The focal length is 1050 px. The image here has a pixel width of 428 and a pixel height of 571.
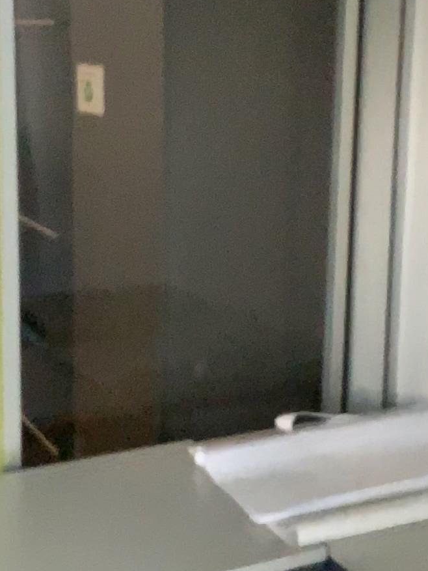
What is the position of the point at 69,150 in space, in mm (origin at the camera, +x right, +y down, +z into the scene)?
(-442, -417, 3235)

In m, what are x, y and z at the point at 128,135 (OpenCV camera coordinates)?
(-0.23, -0.40, 2.83)

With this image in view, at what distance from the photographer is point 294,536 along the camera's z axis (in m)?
2.01

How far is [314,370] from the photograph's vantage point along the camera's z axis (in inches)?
119

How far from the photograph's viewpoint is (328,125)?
110 inches

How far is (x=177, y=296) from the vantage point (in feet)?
9.04

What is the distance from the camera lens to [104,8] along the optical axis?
2905 mm

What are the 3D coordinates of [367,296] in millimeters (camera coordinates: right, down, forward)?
(434, 32, 2942)

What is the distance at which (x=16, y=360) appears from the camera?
274 centimetres

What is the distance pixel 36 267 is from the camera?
3384 millimetres

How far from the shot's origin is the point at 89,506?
2.14 metres

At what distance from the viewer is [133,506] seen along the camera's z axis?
84.4 inches
